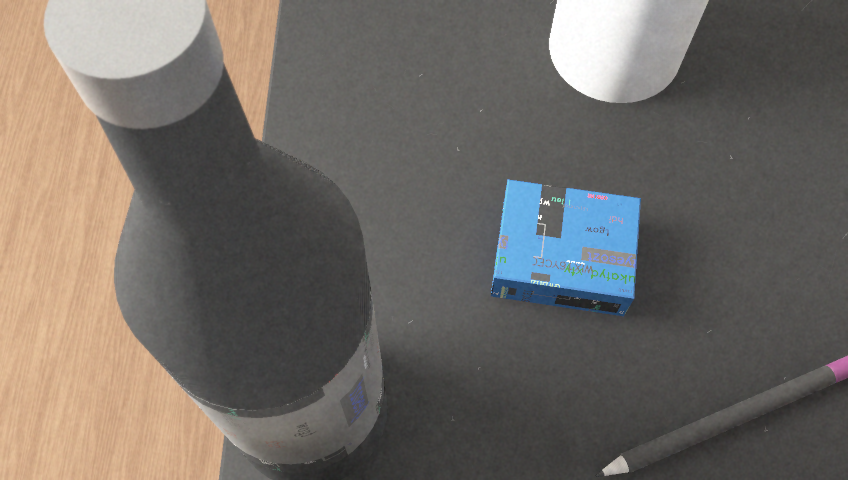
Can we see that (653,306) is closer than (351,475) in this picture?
No

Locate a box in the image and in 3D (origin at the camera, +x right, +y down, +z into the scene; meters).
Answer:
(567,248), at (0.072, 0.004, 0.448)

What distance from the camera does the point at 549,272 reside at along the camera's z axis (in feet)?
1.451

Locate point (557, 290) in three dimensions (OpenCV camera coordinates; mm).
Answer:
(66, 25, 444)

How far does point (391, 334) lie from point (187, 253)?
0.792 ft

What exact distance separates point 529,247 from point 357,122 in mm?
131

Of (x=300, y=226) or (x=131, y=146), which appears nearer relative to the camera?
(x=131, y=146)

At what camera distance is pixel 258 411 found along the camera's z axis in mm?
291

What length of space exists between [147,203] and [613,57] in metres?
0.328

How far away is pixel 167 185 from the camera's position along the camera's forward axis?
198 millimetres

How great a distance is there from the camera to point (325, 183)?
26.9 cm

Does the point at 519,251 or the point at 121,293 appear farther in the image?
the point at 519,251

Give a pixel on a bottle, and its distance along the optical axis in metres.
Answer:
[229, 243], 0.223 metres

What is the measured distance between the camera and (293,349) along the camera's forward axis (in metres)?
0.255

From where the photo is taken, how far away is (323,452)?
0.365m

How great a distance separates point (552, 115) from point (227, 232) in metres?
0.324

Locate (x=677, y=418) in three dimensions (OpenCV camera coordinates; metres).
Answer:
(0.124, 0.088, 0.439)

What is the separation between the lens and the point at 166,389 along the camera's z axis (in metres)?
1.415

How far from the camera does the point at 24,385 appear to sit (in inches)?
55.80
